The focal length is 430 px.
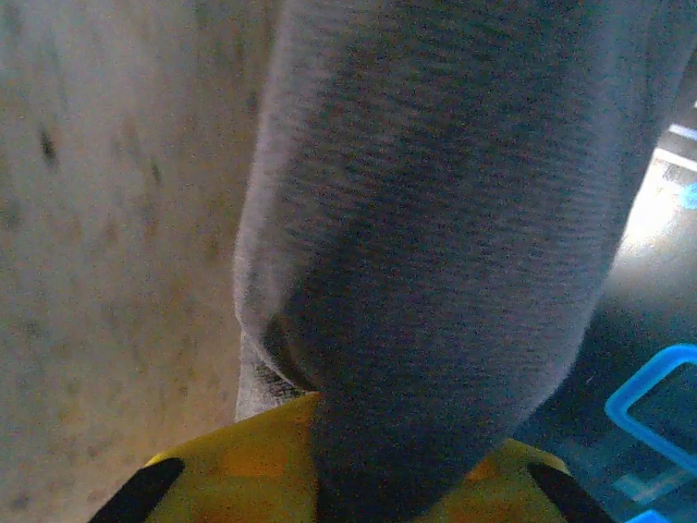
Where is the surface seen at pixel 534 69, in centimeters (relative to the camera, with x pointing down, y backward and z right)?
(-2.6, -5.7, 2.5)

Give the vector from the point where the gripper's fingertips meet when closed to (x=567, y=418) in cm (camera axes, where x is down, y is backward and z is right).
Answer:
(14.2, -37.4, 24.3)

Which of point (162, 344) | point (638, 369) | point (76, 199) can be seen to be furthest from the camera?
point (638, 369)

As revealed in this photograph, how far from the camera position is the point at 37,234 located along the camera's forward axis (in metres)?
0.04

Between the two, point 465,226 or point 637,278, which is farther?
point 637,278

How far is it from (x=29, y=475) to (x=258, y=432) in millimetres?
33

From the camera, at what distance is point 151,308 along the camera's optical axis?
6.4 cm

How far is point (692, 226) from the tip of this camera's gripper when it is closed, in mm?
334

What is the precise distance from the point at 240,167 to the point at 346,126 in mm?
17

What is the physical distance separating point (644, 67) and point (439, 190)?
40 mm

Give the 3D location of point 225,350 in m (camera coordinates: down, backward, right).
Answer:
(0.018, -0.086, -0.025)

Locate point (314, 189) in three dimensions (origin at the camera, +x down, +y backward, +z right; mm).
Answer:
(-10, -61, -5)

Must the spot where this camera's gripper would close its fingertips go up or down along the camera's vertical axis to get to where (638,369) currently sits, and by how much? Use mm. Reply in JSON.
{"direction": "down", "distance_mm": 66}

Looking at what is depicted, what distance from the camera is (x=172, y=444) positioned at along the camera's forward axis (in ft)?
0.29

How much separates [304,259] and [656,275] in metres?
0.38

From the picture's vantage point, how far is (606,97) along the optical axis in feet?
0.20

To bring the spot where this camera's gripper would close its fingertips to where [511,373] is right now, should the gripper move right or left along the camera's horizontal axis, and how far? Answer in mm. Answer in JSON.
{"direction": "right", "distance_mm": 22}

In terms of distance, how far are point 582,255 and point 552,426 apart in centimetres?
51.0

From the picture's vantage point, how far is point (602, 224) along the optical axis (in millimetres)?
63

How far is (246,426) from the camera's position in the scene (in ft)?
0.24

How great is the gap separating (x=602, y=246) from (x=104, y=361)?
7.6 cm

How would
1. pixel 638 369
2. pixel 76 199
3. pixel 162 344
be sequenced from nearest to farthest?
pixel 76 199 → pixel 162 344 → pixel 638 369

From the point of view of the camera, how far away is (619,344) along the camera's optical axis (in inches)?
15.26

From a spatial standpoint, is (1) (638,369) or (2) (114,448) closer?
(2) (114,448)

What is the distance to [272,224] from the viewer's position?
6.4 cm

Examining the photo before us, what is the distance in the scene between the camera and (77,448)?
67 millimetres

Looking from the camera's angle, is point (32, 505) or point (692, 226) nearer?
point (32, 505)
